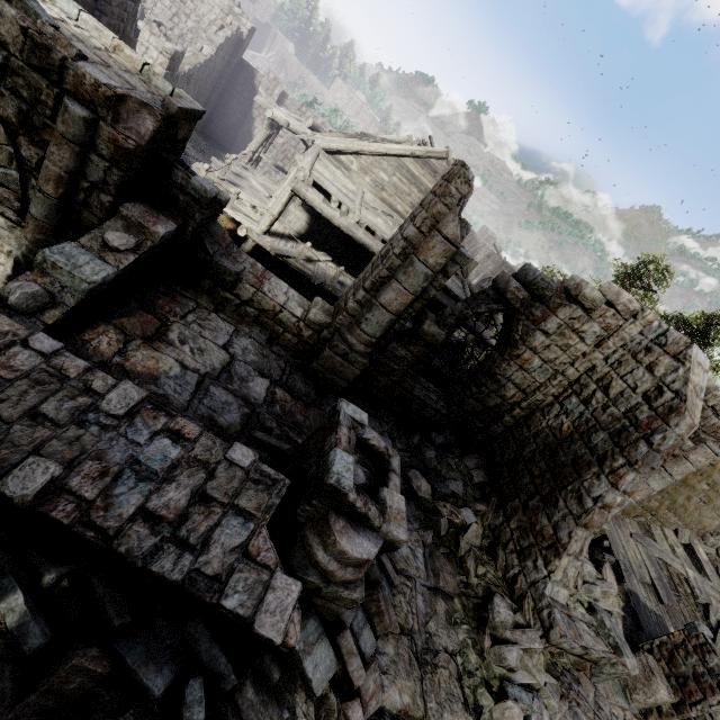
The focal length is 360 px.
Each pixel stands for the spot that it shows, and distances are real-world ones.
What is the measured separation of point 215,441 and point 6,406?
1797mm

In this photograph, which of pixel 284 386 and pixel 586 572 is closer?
pixel 284 386

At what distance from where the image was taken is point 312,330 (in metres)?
8.65

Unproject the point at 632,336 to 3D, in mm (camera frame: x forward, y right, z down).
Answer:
(8398, 6364, -538)

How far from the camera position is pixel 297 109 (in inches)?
1083

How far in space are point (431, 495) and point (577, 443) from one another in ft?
11.3

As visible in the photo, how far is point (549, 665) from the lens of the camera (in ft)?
20.8

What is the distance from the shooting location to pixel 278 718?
3443mm

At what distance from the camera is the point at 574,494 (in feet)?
24.4

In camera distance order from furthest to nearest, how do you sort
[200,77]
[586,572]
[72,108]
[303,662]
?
[200,77], [586,572], [72,108], [303,662]

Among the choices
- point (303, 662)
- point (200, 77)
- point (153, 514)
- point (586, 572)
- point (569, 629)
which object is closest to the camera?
point (153, 514)

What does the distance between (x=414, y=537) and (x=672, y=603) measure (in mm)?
9073

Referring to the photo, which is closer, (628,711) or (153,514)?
(153,514)

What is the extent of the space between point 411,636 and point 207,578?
4.02 metres

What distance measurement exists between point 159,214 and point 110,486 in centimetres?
541

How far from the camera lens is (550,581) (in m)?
6.89

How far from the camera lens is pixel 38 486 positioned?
2930mm

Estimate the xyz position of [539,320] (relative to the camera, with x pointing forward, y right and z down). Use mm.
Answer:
(8445, 4209, -937)

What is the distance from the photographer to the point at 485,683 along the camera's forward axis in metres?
5.73

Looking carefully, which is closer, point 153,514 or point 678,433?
point 153,514

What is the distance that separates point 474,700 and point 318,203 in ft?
43.1

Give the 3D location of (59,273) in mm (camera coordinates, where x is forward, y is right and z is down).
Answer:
(5137, -4294, -1228)

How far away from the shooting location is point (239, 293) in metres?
8.19
